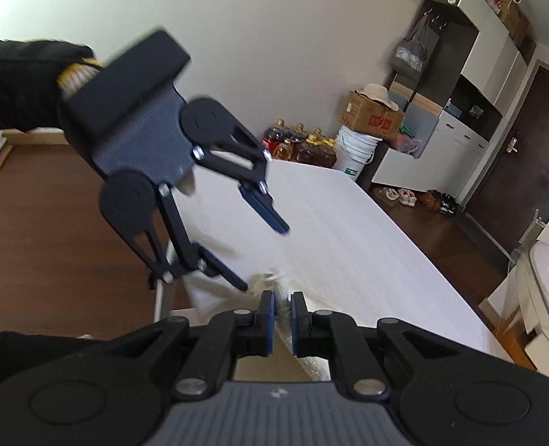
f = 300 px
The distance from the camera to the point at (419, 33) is 73.3 in.
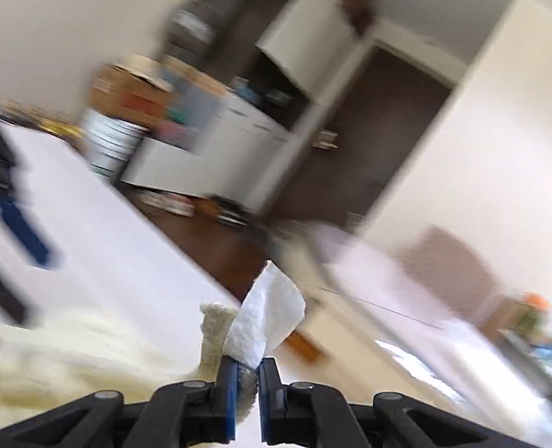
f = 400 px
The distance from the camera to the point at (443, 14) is 101.2 in.
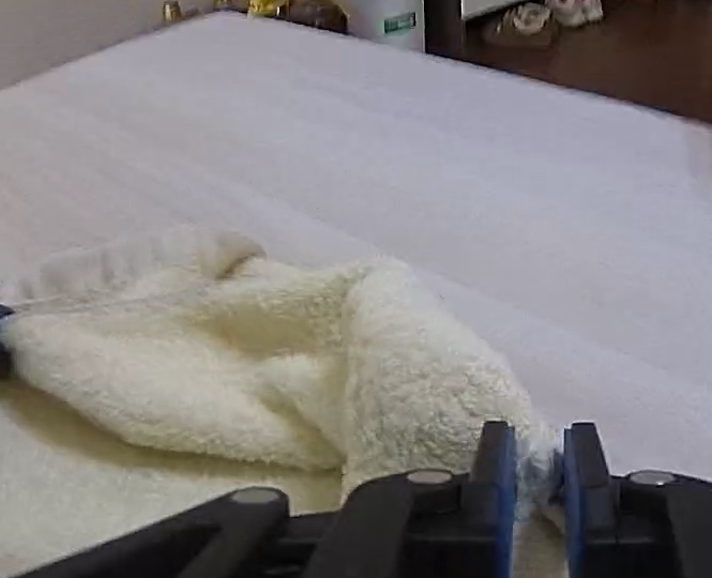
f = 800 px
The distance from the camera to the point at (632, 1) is 103.0 in.
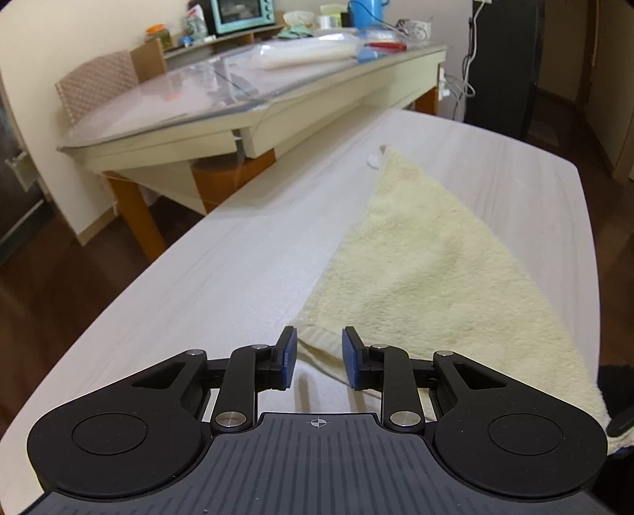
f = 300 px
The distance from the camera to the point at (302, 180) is 12.9 in.
